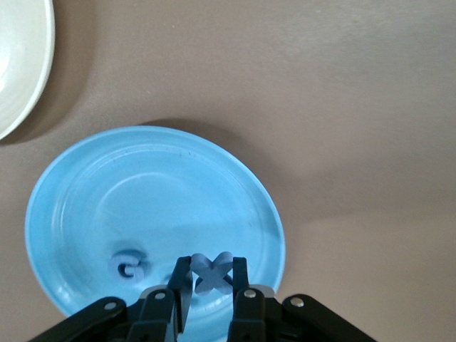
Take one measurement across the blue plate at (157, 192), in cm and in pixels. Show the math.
Physical size: about 18.5 cm
Edges: (25, 229), (271, 199)
Size in pixels = sqrt((271 - 25)^2 + (229 - 199)^2) = 248 px
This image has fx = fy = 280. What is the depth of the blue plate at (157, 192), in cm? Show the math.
Depth = focal length * physical size / size in pixels = 280 * 18.5 / 248 = 20.9 cm
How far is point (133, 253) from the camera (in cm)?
23.5
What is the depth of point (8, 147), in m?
0.21
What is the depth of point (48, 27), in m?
0.17
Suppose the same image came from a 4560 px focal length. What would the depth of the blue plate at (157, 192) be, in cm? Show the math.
Depth = focal length * physical size / size in pixels = 4560 * 18.5 / 248 = 340.2 cm
